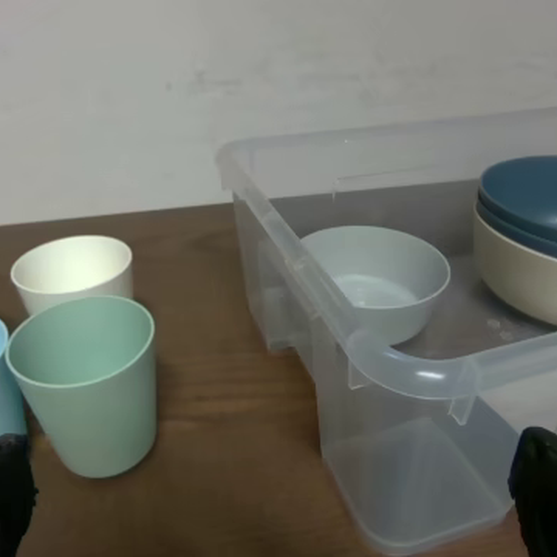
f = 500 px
Prompt: Need to know how long the pale green cup at pixel [81, 355] is before moving on. A rough figure will do. Don't use digits.
Response: One hundred one millimetres.

Prompt: Looking at the pale green cup at pixel [81, 355], how wide is it? A rough figure will do. Don't use digits.
Response: Sixty-nine millimetres.

Prompt: the pale green cup at pixel [81, 355] or the white cup at pixel [78, 268] nearer to camera
Response: The pale green cup.

Prompt: What is the Euclidean distance between the pale green cup at pixel [81, 355] and the white cup at pixel [78, 268]? A rough figure will do. Don't use digits.
Response: Eighty-one millimetres.

